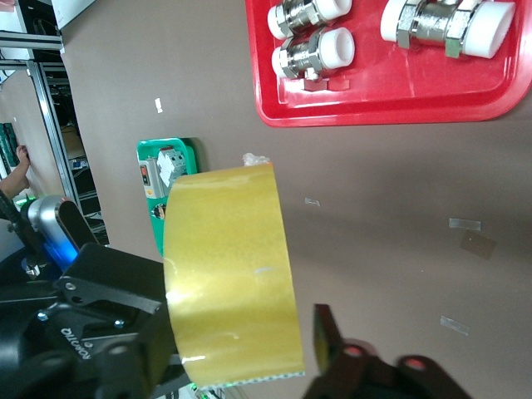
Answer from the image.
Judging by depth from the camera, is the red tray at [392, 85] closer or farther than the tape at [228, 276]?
farther
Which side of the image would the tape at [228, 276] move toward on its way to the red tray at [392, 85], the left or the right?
right
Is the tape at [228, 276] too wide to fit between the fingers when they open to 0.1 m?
Nope.
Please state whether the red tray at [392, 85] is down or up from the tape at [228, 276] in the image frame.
up
